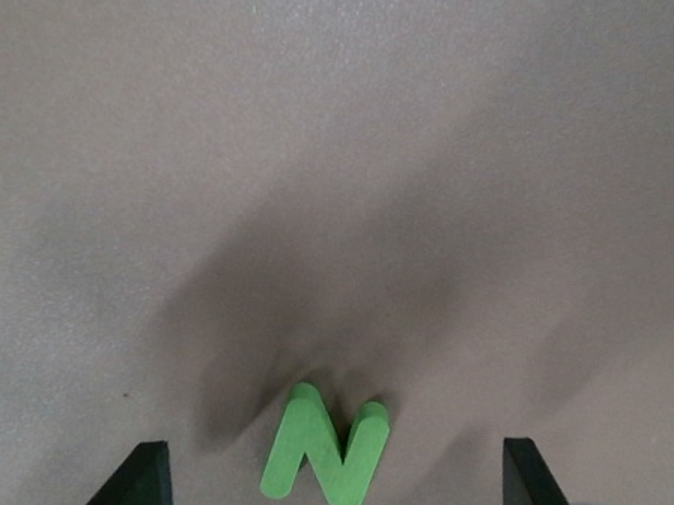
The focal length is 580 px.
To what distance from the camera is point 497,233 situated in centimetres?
15.7

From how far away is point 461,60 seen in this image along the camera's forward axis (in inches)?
5.78

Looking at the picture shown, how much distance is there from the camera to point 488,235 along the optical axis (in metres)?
0.157

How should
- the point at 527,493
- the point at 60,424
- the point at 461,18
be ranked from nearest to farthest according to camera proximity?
the point at 527,493 < the point at 461,18 < the point at 60,424

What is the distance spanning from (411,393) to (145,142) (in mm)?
99

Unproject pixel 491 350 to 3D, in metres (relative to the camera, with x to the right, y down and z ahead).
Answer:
(0.044, 0.028, 0.165)

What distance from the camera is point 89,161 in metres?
0.150

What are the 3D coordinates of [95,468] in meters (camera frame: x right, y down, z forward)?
(-0.068, 0.061, 0.169)

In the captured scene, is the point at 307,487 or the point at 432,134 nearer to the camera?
the point at 432,134

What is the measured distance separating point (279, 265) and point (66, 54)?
0.240 feet

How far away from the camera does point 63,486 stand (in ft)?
0.556

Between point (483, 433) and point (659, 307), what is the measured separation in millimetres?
63

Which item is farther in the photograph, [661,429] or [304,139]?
[661,429]

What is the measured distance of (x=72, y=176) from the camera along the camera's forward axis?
0.494ft

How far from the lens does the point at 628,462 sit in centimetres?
17.4

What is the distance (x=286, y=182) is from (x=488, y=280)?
0.201ft

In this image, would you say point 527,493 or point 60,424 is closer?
point 527,493

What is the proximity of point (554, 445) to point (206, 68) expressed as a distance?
145mm

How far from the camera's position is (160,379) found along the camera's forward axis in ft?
0.536

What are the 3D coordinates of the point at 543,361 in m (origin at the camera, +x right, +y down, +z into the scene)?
(0.060, 0.032, 0.166)

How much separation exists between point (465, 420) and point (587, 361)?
0.040 metres

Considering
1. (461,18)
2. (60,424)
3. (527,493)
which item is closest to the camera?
(527,493)

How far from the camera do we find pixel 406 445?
0.171 m
